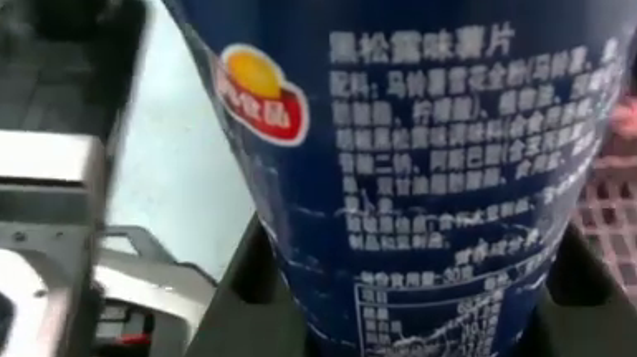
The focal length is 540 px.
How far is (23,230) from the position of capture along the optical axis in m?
0.493

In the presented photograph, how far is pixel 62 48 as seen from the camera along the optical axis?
1.785 ft

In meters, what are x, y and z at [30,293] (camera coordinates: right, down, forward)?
(-0.229, 0.092, 0.453)

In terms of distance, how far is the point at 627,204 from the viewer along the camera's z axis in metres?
0.434

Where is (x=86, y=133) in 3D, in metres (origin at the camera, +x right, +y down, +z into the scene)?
(-0.208, -0.042, 0.505)

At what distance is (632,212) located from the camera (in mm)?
437

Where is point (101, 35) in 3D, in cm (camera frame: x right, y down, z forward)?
(-21.7, -14.5, 55.7)

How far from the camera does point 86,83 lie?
53.1 centimetres

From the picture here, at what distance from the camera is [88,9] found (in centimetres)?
52.8

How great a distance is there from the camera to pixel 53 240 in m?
0.487

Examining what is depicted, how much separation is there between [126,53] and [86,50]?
36 mm

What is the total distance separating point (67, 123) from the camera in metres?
0.507

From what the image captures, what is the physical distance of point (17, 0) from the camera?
0.502 meters
